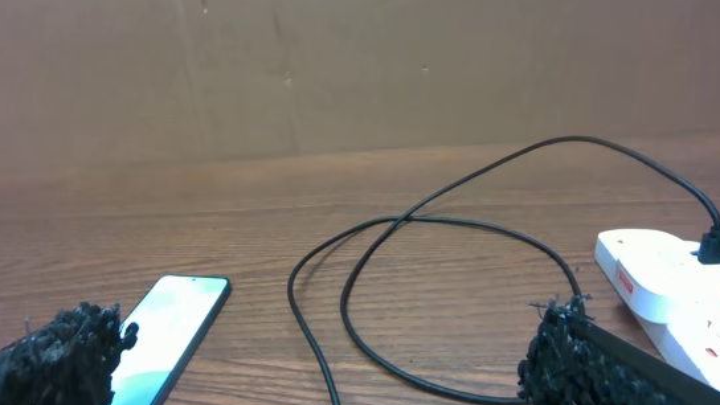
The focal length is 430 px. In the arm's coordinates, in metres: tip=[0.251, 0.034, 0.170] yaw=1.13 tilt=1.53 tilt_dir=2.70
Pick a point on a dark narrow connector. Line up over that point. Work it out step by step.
Dark narrow connector: pixel (715, 244)
Spot straight below the gripper: below the picture
Gap right in the picture ~ 0.224 m
Gap up in the picture ~ 0.146 m
Picture right, in the arm's axes = (cos(yaw), sin(yaw)) = (cos(1.13), sin(1.13)) = (0.427, 0.904)
Picture up, in the arm's axes = (-sin(yaw), cos(yaw)) = (-0.904, 0.427)
Move = gap right * picture right + gap up * picture up = 0.224 * (0.427, 0.904) + 0.146 * (-0.904, 0.427) = (-0.036, 0.265) m
Target = tip + move = (0.251, 0.034) + (-0.036, 0.265) = (0.215, 0.299) m
Distance to move = sqrt((-0.036)**2 + 0.265**2) = 0.267 m
Lined up to begin with (within 0.02 m)? 0.267 >= 0.02, so no
